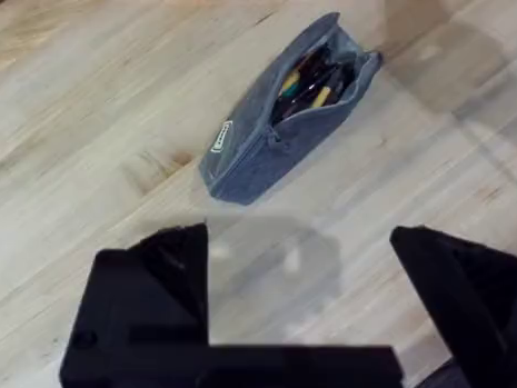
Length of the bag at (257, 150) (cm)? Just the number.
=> 23.8
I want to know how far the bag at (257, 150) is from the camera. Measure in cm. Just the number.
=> 39.5
